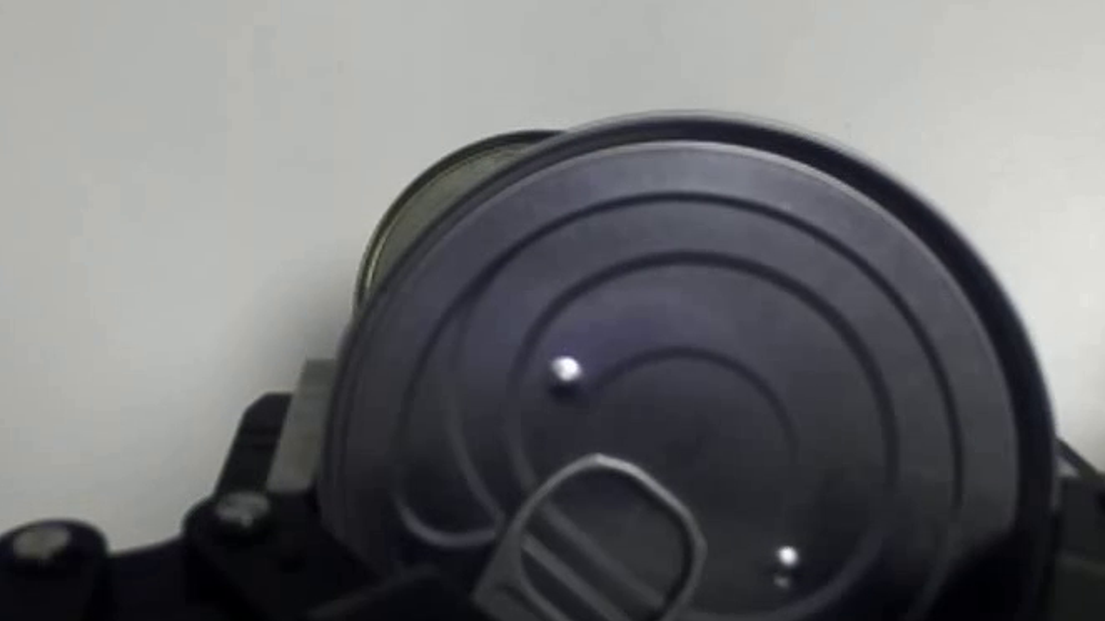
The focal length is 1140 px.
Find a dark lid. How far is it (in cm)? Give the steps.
Pixel: (691, 339)
Edge pixels: (340, 356), (1049, 416)
Span in the image = sqrt((1049 - 340)**2 + (416 - 356)**2) = 712 px
Actual span ~ 8.2 cm
Distance from the camera = focal length * actual span / span in the image = 1140 * 8.2 / 712 = 13.1 cm
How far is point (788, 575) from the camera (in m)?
0.14
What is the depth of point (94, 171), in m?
0.37
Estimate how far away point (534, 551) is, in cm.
13.7
